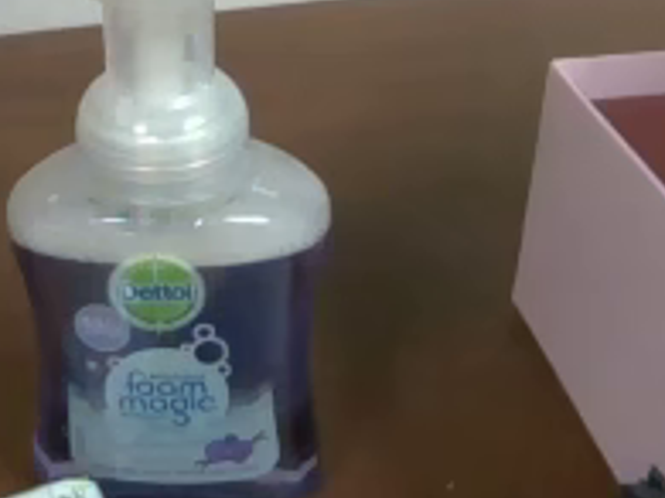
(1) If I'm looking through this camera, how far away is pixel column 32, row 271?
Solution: Close to 28 centimeters.
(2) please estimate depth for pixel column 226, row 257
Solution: The depth is 27 centimeters.
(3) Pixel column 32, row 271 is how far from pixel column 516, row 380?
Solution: Somewhere around 17 centimeters.
